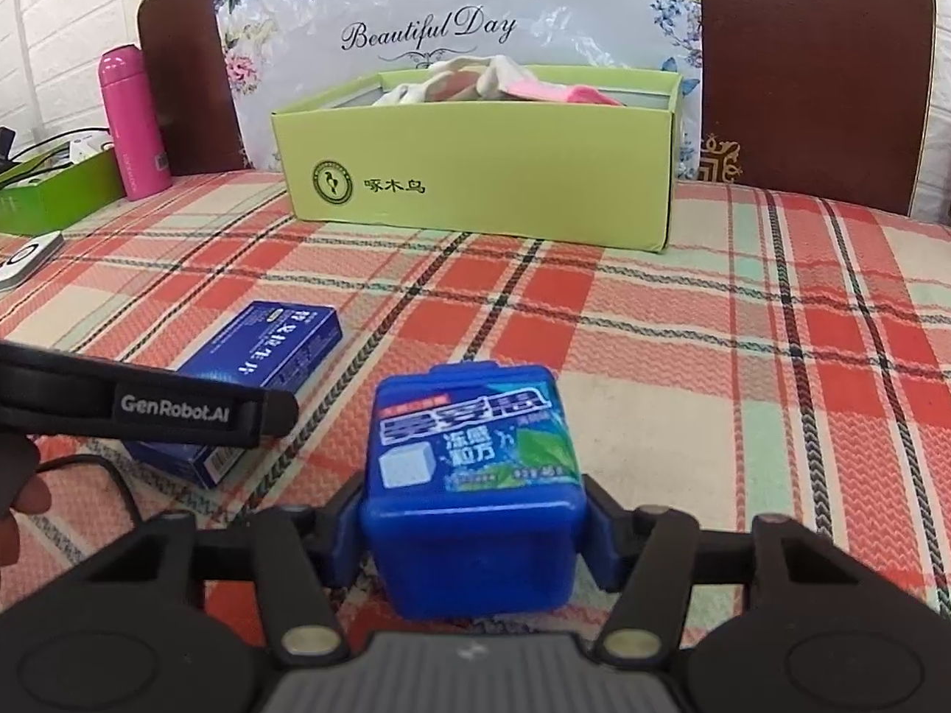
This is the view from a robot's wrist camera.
| far object the low green tray vs the blue gum container | the low green tray |
| width of the blue gum container | 4.8 cm |
